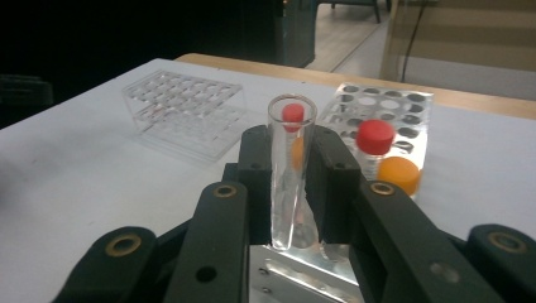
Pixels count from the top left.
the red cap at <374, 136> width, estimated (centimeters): 2.0
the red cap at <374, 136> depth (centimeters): 15.4
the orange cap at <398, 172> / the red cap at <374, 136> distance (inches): 1.0
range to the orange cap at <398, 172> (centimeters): 13.8
